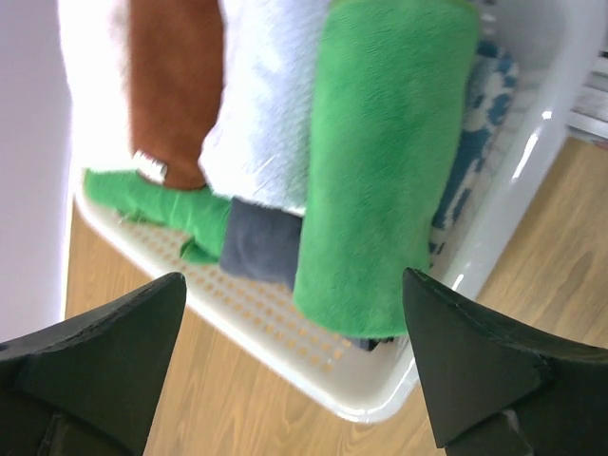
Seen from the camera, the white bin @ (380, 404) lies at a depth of 8.8 inches.
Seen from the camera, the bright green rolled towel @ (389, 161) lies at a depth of 6.8 inches.
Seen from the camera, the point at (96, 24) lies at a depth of 10.1 inches.
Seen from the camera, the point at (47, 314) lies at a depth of 25.0 inches.
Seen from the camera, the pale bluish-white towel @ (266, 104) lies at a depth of 8.0 inches.
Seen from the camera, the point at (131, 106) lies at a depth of 10.2 inches.
